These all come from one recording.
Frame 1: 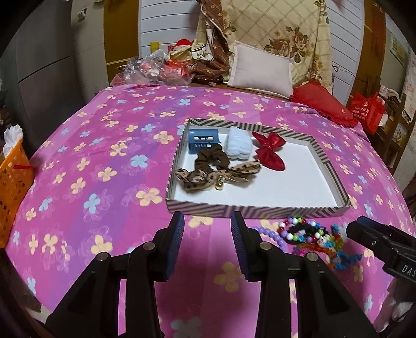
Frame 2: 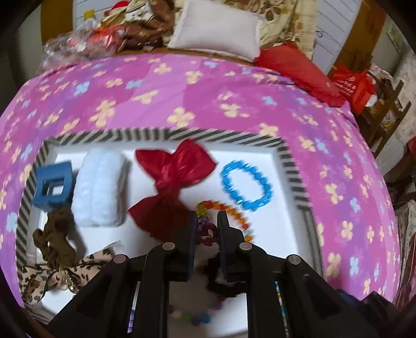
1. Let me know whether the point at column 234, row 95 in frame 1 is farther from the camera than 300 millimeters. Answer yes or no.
yes
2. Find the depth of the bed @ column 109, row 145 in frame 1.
approximately 329 millimeters
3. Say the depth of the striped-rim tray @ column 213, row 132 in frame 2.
approximately 176 millimeters
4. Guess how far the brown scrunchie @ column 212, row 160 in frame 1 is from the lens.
approximately 274 millimeters
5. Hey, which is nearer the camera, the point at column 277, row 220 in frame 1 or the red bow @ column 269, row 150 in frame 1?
the point at column 277, row 220 in frame 1
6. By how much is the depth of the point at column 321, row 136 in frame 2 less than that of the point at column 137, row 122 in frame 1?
114 millimeters
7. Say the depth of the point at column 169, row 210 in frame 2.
approximately 139 millimeters
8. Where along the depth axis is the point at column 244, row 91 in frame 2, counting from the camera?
approximately 306 millimeters
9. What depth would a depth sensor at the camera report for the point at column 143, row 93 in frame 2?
approximately 228 millimeters
